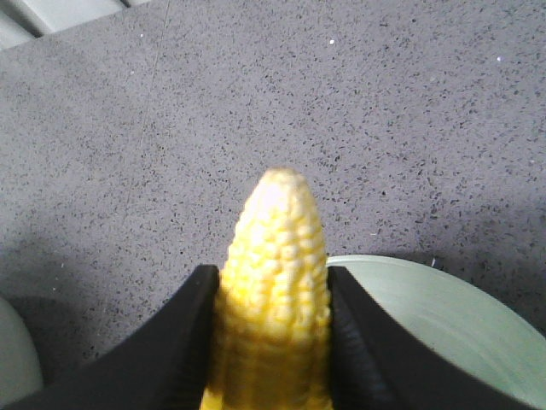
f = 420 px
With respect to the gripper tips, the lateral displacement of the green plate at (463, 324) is 83 mm to the right.
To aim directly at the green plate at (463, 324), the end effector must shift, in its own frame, down.
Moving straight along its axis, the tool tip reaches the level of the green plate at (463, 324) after 49 mm.
